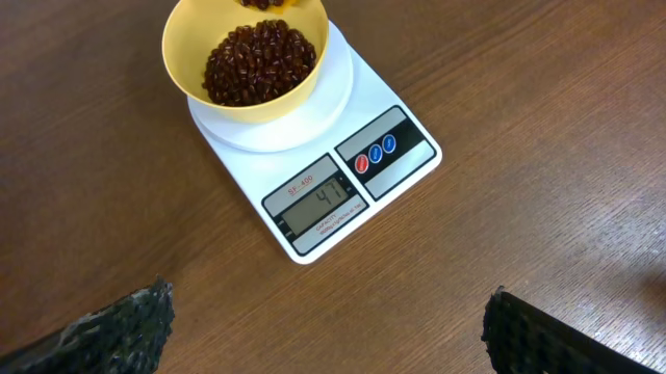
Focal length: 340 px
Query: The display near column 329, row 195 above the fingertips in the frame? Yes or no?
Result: yes
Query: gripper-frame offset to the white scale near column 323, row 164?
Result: left by 0.3 inches; down by 1.3 inches; forward by 7.3 inches
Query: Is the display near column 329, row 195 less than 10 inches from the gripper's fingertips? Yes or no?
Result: yes
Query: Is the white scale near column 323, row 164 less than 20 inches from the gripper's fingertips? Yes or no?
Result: yes
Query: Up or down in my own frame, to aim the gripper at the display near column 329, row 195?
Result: down
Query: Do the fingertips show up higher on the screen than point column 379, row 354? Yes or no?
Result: yes
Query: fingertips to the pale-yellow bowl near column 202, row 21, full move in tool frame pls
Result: left by 4.1 inches; up by 2.9 inches; forward by 8.8 inches
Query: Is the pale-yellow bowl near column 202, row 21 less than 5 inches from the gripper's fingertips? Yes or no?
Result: no
